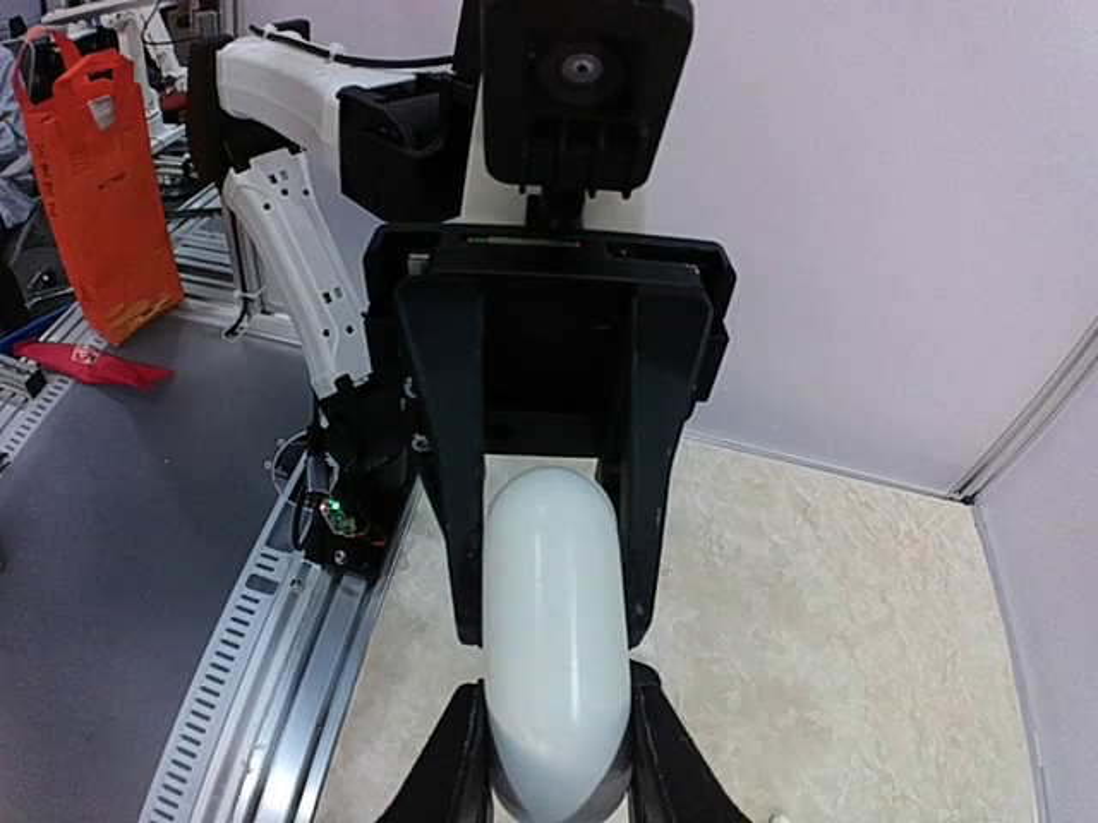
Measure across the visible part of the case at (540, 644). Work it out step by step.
Physical size ≈ 2.3 cm
Edge pixels: (482, 644), (627, 644)
Size in pixels = 627 − 482 = 145 px
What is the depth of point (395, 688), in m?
0.412
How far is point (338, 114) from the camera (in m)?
0.252
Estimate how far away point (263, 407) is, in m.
0.577
